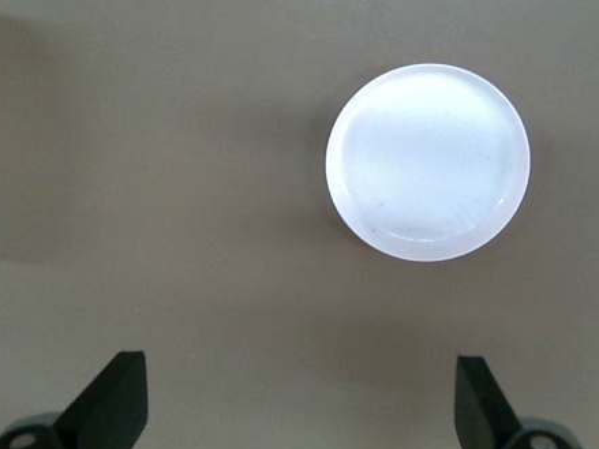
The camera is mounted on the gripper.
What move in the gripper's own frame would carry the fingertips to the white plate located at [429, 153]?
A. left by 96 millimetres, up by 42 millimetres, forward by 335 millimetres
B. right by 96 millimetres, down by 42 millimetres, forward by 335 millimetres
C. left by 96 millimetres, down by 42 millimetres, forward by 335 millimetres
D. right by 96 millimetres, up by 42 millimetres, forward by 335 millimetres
D.
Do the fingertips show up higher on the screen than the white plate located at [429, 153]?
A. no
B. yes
A.
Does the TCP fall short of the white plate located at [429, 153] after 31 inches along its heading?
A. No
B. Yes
A.
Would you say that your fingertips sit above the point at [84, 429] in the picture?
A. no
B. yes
B.
